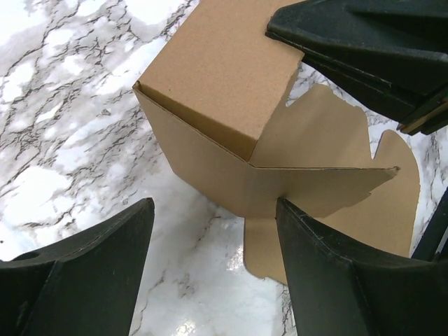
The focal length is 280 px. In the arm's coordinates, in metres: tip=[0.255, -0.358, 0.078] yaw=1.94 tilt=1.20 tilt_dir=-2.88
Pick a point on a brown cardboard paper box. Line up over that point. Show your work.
Brown cardboard paper box: at (212, 94)
Going straight down, the gripper lands at: (195, 220)
Gap right in the picture ≈ -0.010 m, after correcting for the viewing angle (in raw pixels, the point is right of the landing spot)
Gap up in the picture ≈ 0.043 m
Picture right, in the arm's axes = (cos(yaw), sin(yaw)) = (cos(1.94), sin(1.94)) = (-0.361, 0.933)
Picture up, in the arm's axes = (-sin(yaw), cos(yaw)) = (-0.933, -0.361)
Move = gap right · picture right + gap up · picture up = -0.010 · (-0.361, 0.933) + 0.043 · (-0.933, -0.361) = (-0.037, -0.025) m
Target = tip + move = (0.255, -0.358) + (-0.037, -0.025) = (0.218, -0.383) m
Distance to move = √((-0.037)² + (-0.025)²) = 0.045 m
Lined up before moving (within 0.02 m)? 0.045 ≥ 0.02, so no
